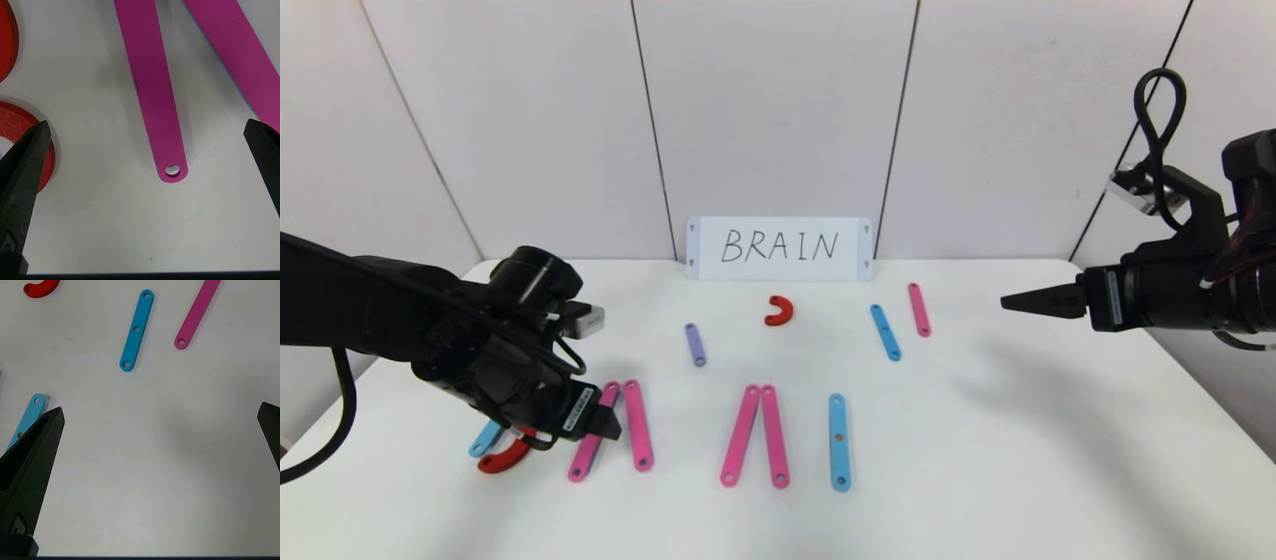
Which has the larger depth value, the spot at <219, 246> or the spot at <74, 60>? The spot at <219, 246>.
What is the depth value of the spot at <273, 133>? 10.7 centimetres.
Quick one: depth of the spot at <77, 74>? 14.6 centimetres.
